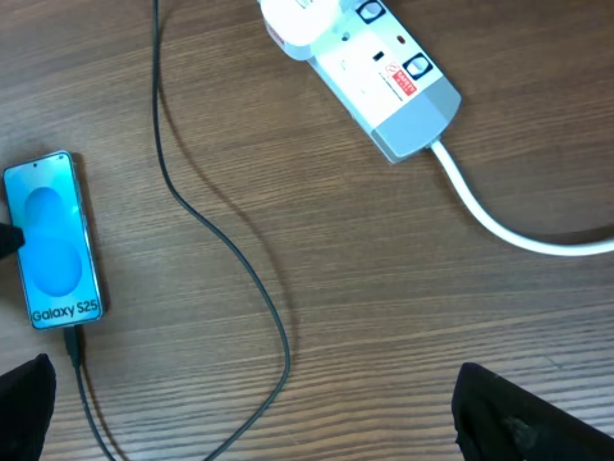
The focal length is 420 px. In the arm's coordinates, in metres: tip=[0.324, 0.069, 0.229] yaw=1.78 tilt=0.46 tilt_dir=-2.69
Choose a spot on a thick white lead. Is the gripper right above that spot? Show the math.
Thick white lead: pixel (522, 240)
Where the gripper would land: (290, 277)
Offset right in the picture ≈ 0.167 m
Offset up in the picture ≈ 0.031 m
Picture right, in the arm's axes = (cos(yaw), sin(yaw)) = (cos(1.78), sin(1.78)) = (-0.208, 0.978)
Picture up, in the arm's axes = (-sin(yaw), cos(yaw)) = (-0.978, -0.208)
Move = offset right × picture right + offset up × picture up = 0.167 × (-0.208, 0.978) + 0.031 × (-0.978, -0.208) = (-0.065, 0.157) m
Goal = tip + move = (0.324, 0.069) + (-0.065, 0.157) = (0.259, 0.226) m
Distance to move = √((-0.065)² + 0.157²) = 0.170 m
Lined up (within 0.02 m)? 0.170 ≥ 0.02, so no
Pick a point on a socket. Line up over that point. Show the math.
Socket: pixel (374, 58)
Where the gripper would land: (290, 277)
Offset right in the picture ≈ 0.062 m
Offset up in the picture ≈ 0.163 m
Picture right, in the arm's axes = (cos(yaw), sin(yaw)) = (cos(1.78), sin(1.78)) = (-0.208, 0.978)
Picture up, in the arm's axes = (-sin(yaw), cos(yaw)) = (-0.978, -0.208)
Move = offset right × picture right + offset up × picture up = 0.062 × (-0.208, 0.978) + 0.163 × (-0.978, -0.208) = (-0.172, 0.027) m
Goal = tip + move = (0.324, 0.069) + (-0.172, 0.027) = (0.152, 0.096) m
Distance to move = √((-0.172)² + 0.027²) = 0.174 m
Lined up before moving (within 0.02 m)? 0.174 ≥ 0.02, so no
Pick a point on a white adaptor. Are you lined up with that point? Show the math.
White adaptor: pixel (296, 19)
Where the gripper would land: (290, 277)
Offset right in the picture ≈ 0.005 m
Offset up in the picture ≈ 0.180 m
Picture right, in the arm's axes = (cos(yaw), sin(yaw)) = (cos(1.78), sin(1.78)) = (-0.208, 0.978)
Picture up, in the arm's axes = (-sin(yaw), cos(yaw)) = (-0.978, -0.208)
Move = offset right × picture right + offset up × picture up = 0.005 × (-0.208, 0.978) + 0.180 × (-0.978, -0.208) = (-0.177, -0.033) m
Goal = tip + move = (0.324, 0.069) + (-0.177, -0.033) = (0.147, 0.036) m
Distance to move = √((-0.177)² + (-0.033)²) = 0.180 m
Lined up (within 0.02 m)? 0.180 ≥ 0.02, so no
